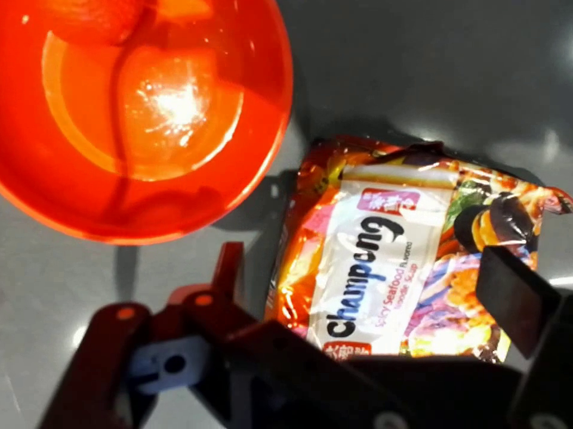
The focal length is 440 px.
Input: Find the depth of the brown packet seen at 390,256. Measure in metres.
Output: 0.214 m
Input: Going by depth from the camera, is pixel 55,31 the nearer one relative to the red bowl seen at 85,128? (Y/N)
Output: Y
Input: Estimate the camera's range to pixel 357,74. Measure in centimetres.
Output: 22.8 cm
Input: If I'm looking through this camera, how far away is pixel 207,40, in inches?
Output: 8.5 in
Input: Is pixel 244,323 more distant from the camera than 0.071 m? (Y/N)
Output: Y
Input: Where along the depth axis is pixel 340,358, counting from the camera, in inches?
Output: 9.4 in
